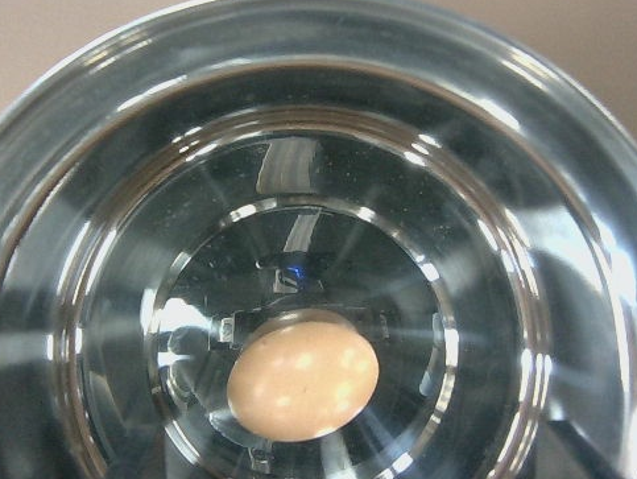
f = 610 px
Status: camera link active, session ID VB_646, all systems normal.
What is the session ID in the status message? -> VB_646
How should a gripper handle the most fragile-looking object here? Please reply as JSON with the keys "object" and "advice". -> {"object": "egg", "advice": "Grip it gently around the middle with soft, even pressure, lift it slowly, and avoid knocking it against the metal."}
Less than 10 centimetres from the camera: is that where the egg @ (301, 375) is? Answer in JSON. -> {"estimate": false}
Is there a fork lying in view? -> No, there is no fork in view.
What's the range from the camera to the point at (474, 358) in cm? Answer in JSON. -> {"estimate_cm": 26.6}
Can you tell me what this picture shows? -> A light brown egg rests in a shiny, round metal bowl or dish, seen from above.
